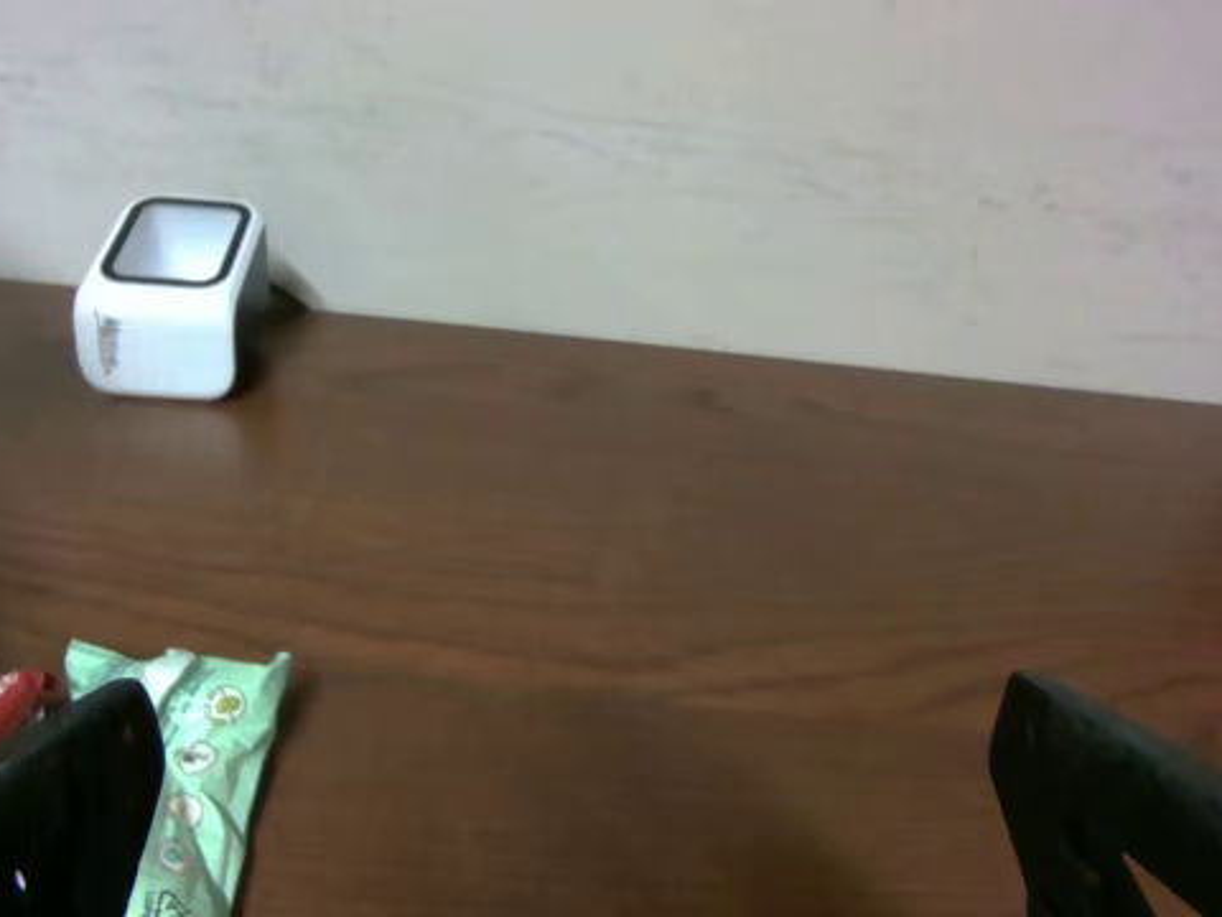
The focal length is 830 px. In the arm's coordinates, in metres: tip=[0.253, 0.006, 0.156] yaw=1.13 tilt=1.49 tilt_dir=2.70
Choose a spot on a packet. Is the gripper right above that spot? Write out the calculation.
Packet: at (217, 696)
Going straight down, the gripper lands: below the image
Gap right in the image ≈ -0.101 m
Gap up in the image ≈ 0.124 m
Image right, in the arm's axes = (cos(yaw), sin(yaw)) = (cos(1.13), sin(1.13)) = (0.427, 0.904)
Image up, in the arm's axes = (-sin(yaw), cos(yaw)) = (-0.904, 0.427)
Move = gap right * image right + gap up * image up = -0.101 * (0.427, 0.904) + 0.124 * (-0.904, 0.427) = (-0.155, -0.038) m
New position = tip + move = (0.253, 0.006) + (-0.155, -0.038) = (0.098, -0.032) m
Distance to move = sqrt((-0.155)^2 + (-0.038)^2) = 0.160 m
Lined up (within 0.02 m)? 0.160 >= 0.02, so no
